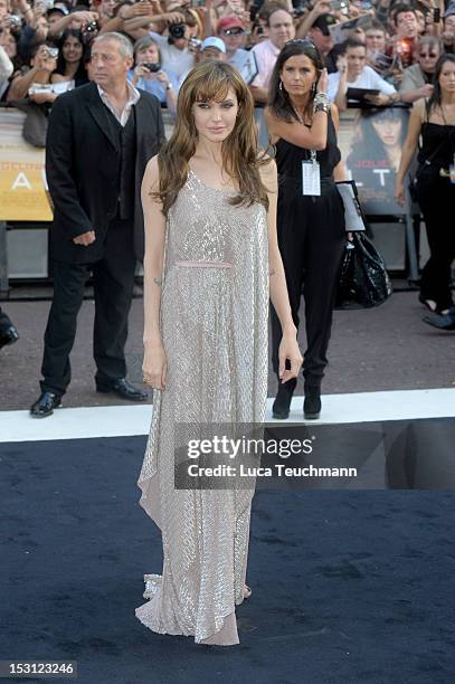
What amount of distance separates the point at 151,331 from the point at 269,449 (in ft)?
9.55

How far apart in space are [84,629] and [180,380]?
95 cm

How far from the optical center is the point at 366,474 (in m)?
6.39

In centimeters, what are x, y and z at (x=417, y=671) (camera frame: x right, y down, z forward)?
(62, 107, 414)

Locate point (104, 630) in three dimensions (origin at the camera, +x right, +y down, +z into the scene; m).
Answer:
(-0.43, 1.02, 4.46)

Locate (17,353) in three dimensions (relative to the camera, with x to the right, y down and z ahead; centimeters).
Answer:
(-150, 8, 908)

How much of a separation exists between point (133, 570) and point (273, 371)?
11.6 ft

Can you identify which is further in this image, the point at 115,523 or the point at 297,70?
the point at 297,70

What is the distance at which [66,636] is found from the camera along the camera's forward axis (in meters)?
4.40

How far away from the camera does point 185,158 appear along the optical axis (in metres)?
4.34

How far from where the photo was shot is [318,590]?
4.88 m

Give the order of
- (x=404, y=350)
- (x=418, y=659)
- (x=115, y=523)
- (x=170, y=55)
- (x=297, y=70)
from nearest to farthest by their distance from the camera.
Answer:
(x=418, y=659) < (x=115, y=523) < (x=297, y=70) < (x=404, y=350) < (x=170, y=55)

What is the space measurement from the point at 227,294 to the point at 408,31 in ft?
29.8

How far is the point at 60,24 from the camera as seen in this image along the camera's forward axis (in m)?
11.4

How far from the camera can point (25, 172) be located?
35.7 feet

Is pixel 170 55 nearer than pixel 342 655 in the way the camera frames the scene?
No

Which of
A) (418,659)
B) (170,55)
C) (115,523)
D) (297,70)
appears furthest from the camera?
(170,55)

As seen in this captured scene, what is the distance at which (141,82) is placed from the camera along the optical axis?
438 inches

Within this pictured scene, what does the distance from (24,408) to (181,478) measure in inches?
139

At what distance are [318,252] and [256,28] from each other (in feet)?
18.3

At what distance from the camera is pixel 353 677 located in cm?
409

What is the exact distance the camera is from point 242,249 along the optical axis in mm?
4355
